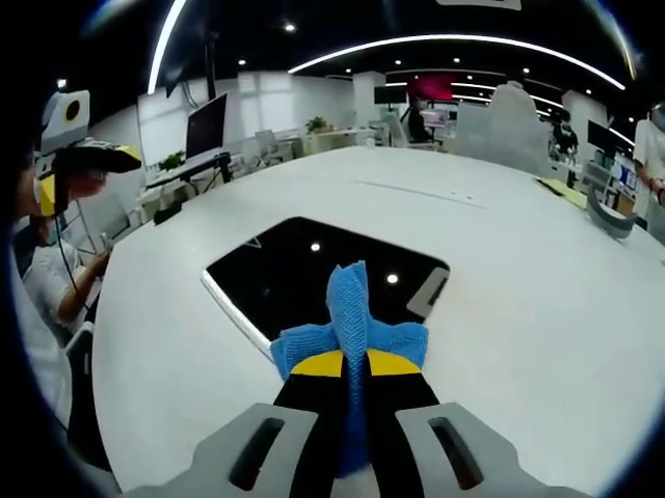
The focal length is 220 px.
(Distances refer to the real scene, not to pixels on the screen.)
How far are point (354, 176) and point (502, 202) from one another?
13.26 inches

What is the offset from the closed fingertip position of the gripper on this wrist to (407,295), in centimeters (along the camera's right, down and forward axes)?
(3.8, -2.3, 4.0)

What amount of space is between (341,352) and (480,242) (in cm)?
21.6

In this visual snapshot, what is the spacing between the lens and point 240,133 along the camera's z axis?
3805mm

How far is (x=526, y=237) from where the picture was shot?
0.756 feet

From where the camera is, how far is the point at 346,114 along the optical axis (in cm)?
546.0

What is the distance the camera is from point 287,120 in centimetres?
442.8

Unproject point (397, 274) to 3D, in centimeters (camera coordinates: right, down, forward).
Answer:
(4.6, 1.8, 19.1)

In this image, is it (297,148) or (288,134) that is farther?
(288,134)

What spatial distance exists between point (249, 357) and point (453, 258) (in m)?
0.207

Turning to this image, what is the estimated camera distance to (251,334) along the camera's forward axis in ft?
0.486

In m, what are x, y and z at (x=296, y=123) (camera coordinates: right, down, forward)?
(-1.209, -3.214, 4.617)

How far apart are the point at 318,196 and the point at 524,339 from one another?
0.382 meters

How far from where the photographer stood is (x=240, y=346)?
0.142m

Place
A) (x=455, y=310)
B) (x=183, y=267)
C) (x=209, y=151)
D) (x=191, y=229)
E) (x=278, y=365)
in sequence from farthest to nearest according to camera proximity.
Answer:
1. (x=209, y=151)
2. (x=191, y=229)
3. (x=183, y=267)
4. (x=455, y=310)
5. (x=278, y=365)

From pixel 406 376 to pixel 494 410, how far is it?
0.256 ft

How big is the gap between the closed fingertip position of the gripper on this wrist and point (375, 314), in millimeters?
31

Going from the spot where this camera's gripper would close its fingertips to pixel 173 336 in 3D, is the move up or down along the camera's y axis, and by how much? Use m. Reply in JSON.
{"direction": "down", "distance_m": 0.020}

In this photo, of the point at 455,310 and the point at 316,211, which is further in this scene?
the point at 316,211

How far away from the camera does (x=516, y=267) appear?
0.606ft

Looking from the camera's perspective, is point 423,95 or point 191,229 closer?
point 191,229

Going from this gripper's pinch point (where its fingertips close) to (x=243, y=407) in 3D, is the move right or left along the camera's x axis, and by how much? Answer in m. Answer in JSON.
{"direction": "left", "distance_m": 0.075}

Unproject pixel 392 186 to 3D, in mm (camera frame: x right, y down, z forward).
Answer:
(94, -138, 421)

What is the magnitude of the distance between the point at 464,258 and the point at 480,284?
1.61 inches

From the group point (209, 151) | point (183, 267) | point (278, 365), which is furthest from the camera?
point (209, 151)

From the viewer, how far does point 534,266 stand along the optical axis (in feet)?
0.593

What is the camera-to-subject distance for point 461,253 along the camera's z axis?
8.44 inches
